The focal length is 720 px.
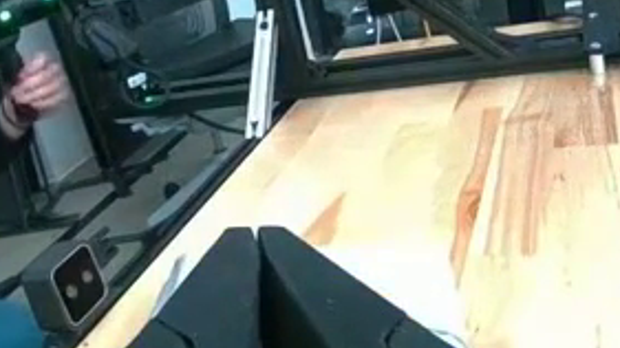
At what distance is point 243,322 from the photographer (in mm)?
74

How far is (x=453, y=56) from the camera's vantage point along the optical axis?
2.647 feet

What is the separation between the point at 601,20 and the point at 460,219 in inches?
12.74

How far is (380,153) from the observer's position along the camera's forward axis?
0.640m

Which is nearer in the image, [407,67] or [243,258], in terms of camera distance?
[243,258]

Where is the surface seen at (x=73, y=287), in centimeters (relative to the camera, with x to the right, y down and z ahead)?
(-15.0, 7.3, 44.6)

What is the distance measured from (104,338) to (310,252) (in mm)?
385

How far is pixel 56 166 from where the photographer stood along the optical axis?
3.184 metres

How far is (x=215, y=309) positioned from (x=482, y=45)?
73.1 centimetres

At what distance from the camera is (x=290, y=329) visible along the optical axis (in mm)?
83

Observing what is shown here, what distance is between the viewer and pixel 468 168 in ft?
1.899

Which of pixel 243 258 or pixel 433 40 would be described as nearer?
pixel 243 258

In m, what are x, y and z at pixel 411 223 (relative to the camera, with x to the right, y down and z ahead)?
(0.067, 0.034, 0.513)

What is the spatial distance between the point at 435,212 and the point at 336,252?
0.261 feet

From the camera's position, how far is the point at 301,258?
9.5 cm

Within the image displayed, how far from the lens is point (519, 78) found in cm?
74.4

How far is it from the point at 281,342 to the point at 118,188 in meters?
3.050

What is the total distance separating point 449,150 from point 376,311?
0.548 meters

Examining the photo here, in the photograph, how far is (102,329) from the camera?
0.458 m

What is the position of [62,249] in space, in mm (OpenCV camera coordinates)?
(-161, 50, 455)
